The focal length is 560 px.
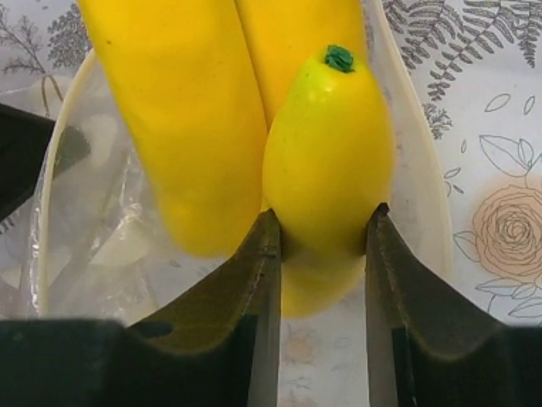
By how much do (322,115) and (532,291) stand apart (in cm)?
16.5

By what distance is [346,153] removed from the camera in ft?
0.39

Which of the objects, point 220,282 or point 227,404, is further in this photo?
point 220,282

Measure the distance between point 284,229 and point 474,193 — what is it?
13.7 centimetres

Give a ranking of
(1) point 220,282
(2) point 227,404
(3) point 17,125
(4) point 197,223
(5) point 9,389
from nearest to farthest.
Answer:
(5) point 9,389 < (2) point 227,404 < (1) point 220,282 < (4) point 197,223 < (3) point 17,125

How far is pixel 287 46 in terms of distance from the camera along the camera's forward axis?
5.07 inches

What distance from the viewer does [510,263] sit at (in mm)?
236

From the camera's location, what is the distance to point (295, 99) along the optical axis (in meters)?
0.12

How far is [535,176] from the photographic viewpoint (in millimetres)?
230

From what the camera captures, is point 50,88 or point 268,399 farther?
point 50,88

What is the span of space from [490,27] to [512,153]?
0.06 metres

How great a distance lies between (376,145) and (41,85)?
0.29 metres

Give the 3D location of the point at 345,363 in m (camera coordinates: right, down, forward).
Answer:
(0.036, 0.075, 0.268)

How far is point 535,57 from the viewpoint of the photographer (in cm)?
22.9

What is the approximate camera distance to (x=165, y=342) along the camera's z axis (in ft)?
0.24

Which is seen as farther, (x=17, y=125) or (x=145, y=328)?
(x=17, y=125)

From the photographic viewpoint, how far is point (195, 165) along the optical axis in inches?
5.47

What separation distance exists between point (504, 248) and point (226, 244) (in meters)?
0.14

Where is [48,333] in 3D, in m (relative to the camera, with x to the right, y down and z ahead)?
(-0.014, 0.008, 0.037)

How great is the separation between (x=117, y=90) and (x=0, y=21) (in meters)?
0.29

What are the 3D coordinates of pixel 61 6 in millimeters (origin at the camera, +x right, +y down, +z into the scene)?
(-127, -120, 344)

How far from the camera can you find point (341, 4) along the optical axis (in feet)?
0.42

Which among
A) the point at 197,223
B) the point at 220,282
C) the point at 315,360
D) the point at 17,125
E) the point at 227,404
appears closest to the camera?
the point at 227,404
